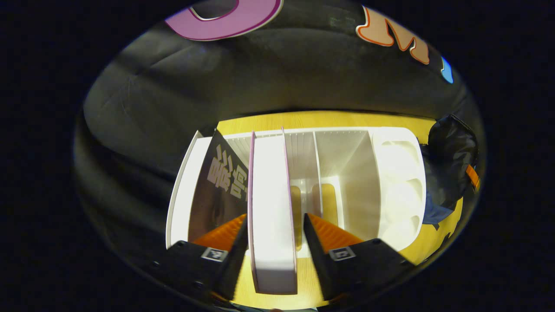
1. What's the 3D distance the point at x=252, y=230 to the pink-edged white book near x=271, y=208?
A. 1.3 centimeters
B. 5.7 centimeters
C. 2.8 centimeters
C
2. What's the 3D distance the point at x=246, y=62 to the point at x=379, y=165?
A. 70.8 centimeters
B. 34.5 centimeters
B
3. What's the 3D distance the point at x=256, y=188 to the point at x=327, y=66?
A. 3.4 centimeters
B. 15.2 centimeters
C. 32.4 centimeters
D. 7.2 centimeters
C
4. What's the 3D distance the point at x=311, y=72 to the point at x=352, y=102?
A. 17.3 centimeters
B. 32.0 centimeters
A
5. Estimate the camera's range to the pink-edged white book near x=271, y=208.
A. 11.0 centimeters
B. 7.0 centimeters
A
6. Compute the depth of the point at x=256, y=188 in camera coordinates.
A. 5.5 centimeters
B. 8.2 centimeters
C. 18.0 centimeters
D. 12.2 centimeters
D
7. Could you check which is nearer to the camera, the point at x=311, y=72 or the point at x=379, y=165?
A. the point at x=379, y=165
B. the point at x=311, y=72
A
